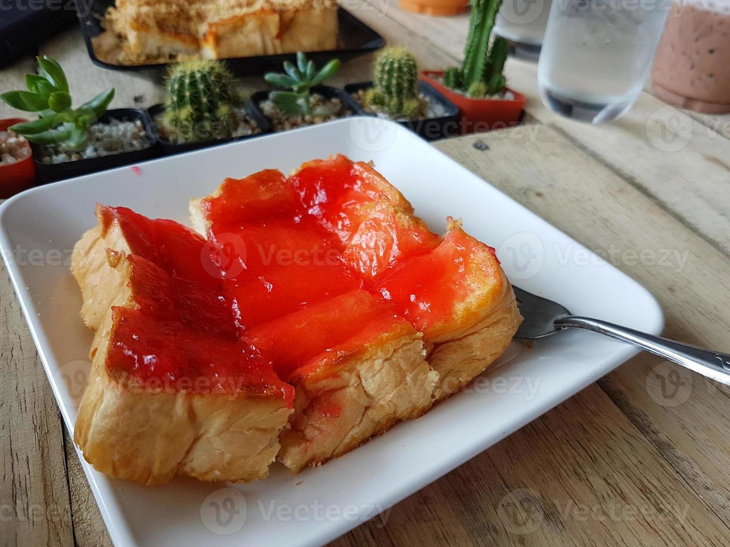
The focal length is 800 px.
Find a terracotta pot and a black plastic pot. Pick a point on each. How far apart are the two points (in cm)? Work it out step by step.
Terracotta pot: pixel (480, 107), depth ~ 41.1 cm
Black plastic pot: pixel (104, 161), depth ~ 34.1 cm
Difference across the image ~ 17.5 cm
Depth difference = 41.1 - 34.1 = 7.0 cm
Total distance = sqrt(difference across the image**2 + depth difference**2) = sqrt(17.5**2 + 7.0**2) = 18.8 cm
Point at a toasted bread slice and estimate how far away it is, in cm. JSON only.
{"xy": [313, 321], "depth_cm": 21.7}
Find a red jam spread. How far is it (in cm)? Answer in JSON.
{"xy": [289, 278], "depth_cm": 23.4}
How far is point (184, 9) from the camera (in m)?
0.445
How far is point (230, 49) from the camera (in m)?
0.432
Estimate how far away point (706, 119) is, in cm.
41.8
